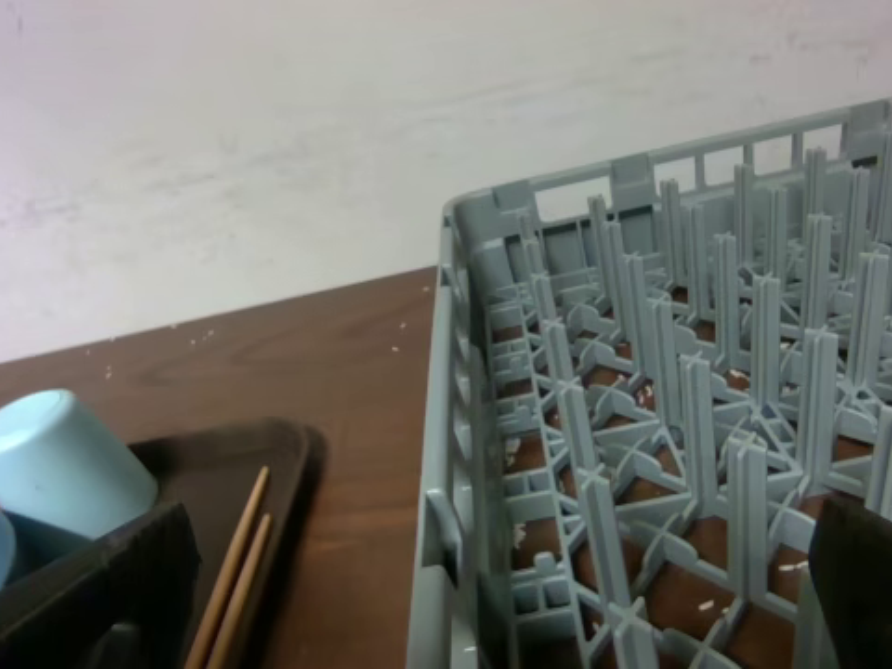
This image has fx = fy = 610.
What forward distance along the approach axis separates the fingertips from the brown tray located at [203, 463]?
10.2 inches
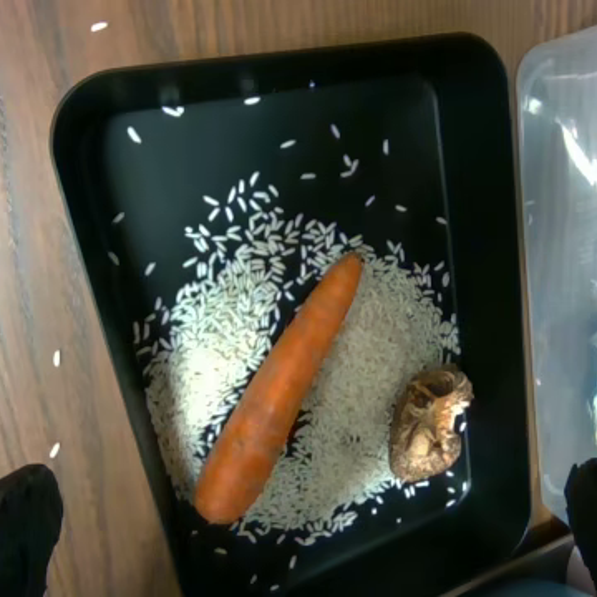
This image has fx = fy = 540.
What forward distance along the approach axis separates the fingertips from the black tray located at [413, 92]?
8.0 inches
